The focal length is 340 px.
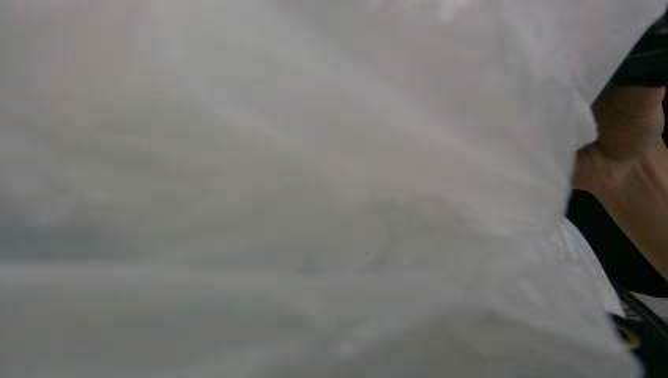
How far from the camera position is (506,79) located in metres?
0.08

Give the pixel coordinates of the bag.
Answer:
(276,189)
